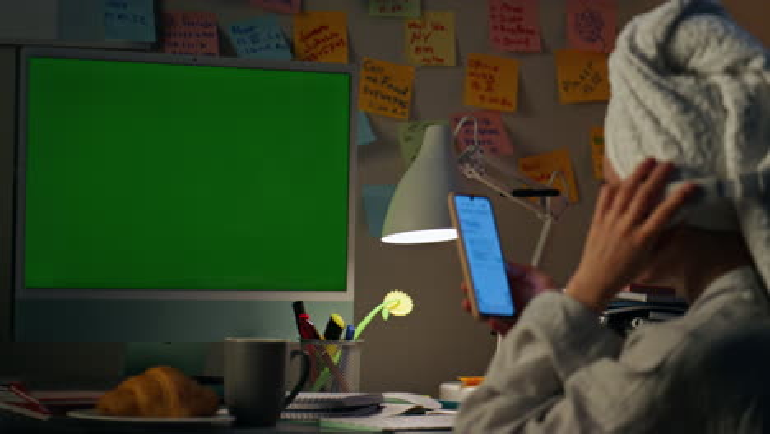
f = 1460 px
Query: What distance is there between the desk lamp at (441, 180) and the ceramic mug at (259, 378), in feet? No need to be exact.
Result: ~2 ft
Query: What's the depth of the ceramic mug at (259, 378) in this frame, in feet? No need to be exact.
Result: ~5 ft
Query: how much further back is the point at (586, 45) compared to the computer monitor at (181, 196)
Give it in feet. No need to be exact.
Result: ~2 ft
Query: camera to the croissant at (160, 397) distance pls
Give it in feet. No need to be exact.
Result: ~5 ft
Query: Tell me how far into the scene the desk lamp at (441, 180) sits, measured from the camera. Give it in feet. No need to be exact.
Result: ~7 ft
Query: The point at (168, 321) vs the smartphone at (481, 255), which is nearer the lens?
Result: The smartphone at (481, 255)
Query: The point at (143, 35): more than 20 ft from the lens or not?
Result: No
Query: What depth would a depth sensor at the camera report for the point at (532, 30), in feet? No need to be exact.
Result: ~8 ft
